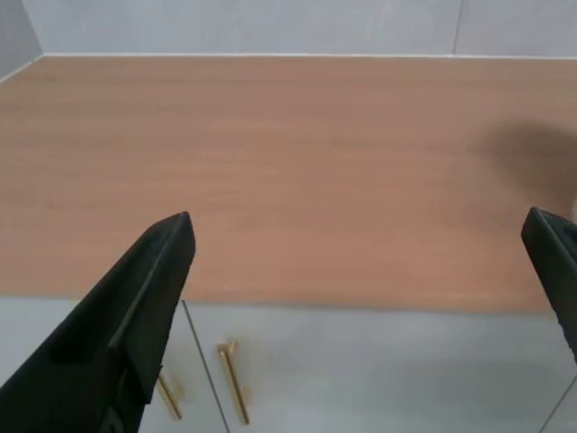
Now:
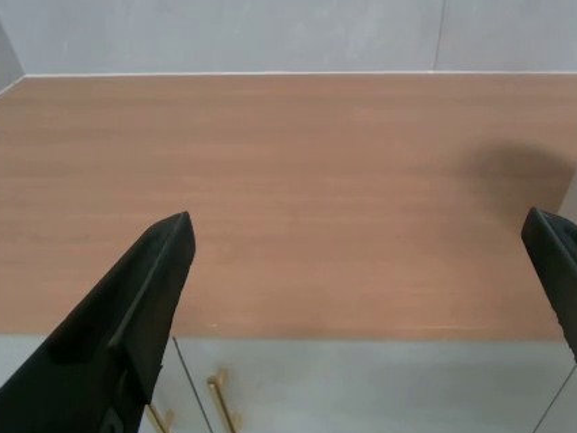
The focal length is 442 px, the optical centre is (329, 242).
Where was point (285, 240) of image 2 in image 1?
[299, 211]
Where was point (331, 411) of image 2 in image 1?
[341, 389]
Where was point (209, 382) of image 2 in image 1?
[220, 349]
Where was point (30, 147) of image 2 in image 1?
[47, 120]
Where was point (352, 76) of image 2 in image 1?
[369, 59]
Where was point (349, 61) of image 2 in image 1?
[367, 44]
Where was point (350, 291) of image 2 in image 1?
[364, 261]
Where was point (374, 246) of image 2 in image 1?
[389, 218]
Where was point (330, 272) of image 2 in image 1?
[344, 242]
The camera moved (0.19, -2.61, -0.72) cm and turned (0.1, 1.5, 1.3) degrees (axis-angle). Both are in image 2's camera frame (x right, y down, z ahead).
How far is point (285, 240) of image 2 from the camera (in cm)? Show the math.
Match in image 1: (299, 211)
Lens distortion: small
Corrected for the turn = (299, 211) rotated by (-0.1, -1.5, -1.3) degrees = (287, 213)
Disparity in y = 213 − 240 = -27 px
Pixels from centre = 213 − 242 = -29 px
Depth = (focal length × move down − pixels from centre × move ahead) / disparity = (442 × (-2.61) − (-29) × (-0.72)) / (-27) = (-1153.62 − 20.88) / (-27) = -1174.5 / (-27) = 43.5 cm
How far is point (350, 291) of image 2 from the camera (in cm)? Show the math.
Match in image 1: (364, 261)
Lens distortion: small
Corrected for the turn = (364, 261) rotated by (-0.1, -1.5, -1.3) degrees = (353, 261)
Disparity in y = 261 − 291 = -30 px
Pixels from centre = 261 − 242 = 19 px
Depth = (focal length × move down − pixels from centre × move ahead) / disparity = (442 × (-2.61) − 19 × (-0.72)) / (-30) = (-1153.62 − (-13.68)) / (-30) = -1139.94 / (-30) = 38.0 cm
